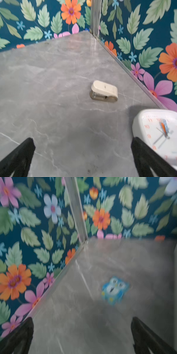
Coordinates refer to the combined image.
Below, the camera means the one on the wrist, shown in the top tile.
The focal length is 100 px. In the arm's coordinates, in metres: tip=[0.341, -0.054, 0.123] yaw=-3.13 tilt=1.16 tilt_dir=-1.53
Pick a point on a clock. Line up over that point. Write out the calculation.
Clock: pixel (173, 138)
Going straight down, the gripper lands at: (85, 156)
Error right in the image: about 0.152 m
Error up in the image: about 0.019 m
Image right, in the arm's axes = (cos(yaw), sin(yaw)) = (cos(-3.13), sin(-3.13)) = (-1.000, -0.012)
Image up, in the arm's axes = (-sin(yaw), cos(yaw)) = (0.012, -1.000)
Move = error right * image right + error up * image up = 0.152 * (-1.000, -0.012) + 0.019 * (0.012, -1.000) = (-0.152, -0.021) m
Goal = tip + move = (0.341, -0.054) + (-0.152, -0.021) = (0.189, -0.075) m
Distance to move = sqrt((-0.152)^2 + (-0.021)^2) = 0.153 m
Lined up before moving (within 0.02 m)? 0.153 >= 0.02, so no
